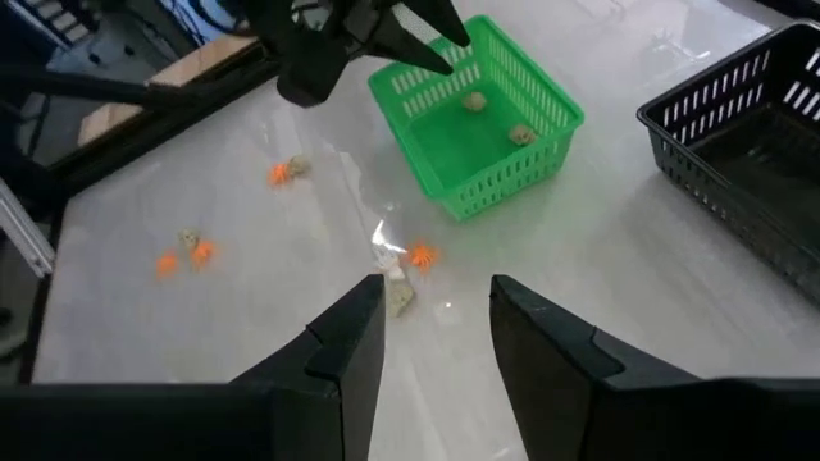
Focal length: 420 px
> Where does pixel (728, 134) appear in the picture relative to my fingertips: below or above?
In the picture, pixel (728, 134) is above the fingertips.
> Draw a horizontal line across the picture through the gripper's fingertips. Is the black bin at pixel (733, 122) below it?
No.
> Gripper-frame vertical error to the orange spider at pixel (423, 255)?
Go 7.4 centimeters down.
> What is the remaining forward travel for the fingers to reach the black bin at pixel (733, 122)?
About 19.2 centimeters along the axis.
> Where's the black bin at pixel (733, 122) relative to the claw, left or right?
That's right.
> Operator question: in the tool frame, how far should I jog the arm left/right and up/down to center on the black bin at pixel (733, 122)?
You'd move 21.0 centimeters right and 2.5 centimeters up.
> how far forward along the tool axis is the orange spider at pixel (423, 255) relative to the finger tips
Roughly 19.2 centimeters ahead of the tips.
